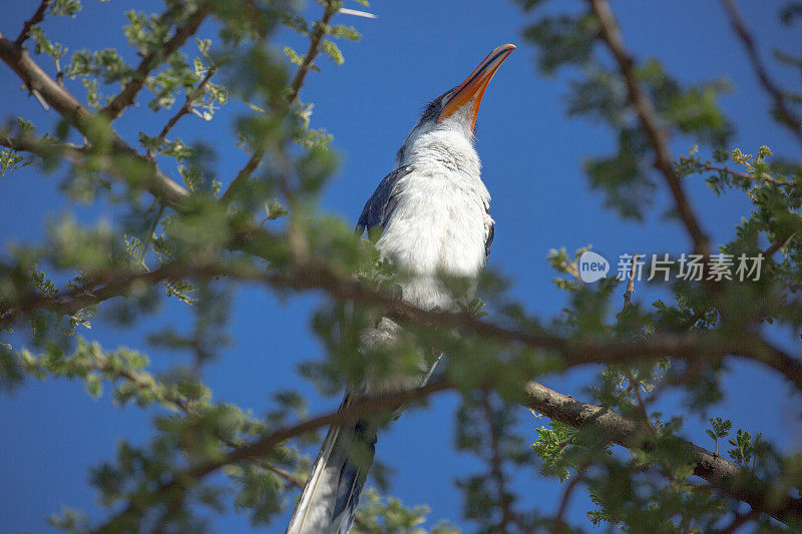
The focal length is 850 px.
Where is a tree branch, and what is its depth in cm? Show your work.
Position in the image: (270, 445)
Endpoints: (95, 529), (441, 382)
Span in pixels = sqrt((441 - 95)^2 + (529 - 382)^2) = 376 px
True span: about 29.0 cm
Distance = focal length * true span / span in pixels = 850 * 29.0 / 376 = 65.6 cm
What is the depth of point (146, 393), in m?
0.79
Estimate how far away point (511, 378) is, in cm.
60.5
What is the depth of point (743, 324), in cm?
62.5
